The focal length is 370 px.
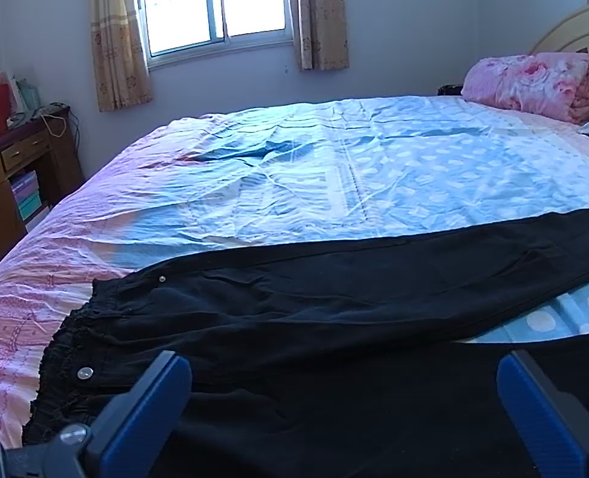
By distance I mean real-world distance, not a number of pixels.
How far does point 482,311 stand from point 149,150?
3.371ft

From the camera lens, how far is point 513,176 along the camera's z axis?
1.934ft

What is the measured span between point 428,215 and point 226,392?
37.0cm

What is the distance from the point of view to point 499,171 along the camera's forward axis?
2.019 feet

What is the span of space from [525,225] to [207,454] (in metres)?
0.469

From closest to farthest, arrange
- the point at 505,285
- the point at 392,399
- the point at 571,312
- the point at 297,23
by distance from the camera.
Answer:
the point at 392,399 → the point at 571,312 → the point at 505,285 → the point at 297,23

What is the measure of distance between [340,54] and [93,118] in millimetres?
1656

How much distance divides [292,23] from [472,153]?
5.583 ft

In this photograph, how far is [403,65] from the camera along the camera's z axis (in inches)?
84.09

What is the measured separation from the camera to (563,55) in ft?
3.295

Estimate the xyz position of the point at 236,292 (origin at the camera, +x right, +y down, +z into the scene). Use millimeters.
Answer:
(-63, 57, 397)

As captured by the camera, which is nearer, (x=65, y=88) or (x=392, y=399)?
(x=392, y=399)

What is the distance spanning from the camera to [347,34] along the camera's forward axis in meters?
2.044

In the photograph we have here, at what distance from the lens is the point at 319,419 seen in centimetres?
24.5

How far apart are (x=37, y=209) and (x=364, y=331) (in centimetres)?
215.5

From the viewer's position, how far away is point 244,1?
2008 millimetres

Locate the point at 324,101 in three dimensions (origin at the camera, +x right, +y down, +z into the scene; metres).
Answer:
(0.174, -0.868, 2.233)

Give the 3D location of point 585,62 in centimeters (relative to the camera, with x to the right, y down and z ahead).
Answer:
(104.3, -67.5, 94.2)

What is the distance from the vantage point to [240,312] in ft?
1.200

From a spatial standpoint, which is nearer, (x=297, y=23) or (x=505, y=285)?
(x=505, y=285)

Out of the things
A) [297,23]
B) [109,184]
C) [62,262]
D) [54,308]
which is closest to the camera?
[54,308]

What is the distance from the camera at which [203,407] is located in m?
0.256

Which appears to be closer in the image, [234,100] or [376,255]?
[376,255]
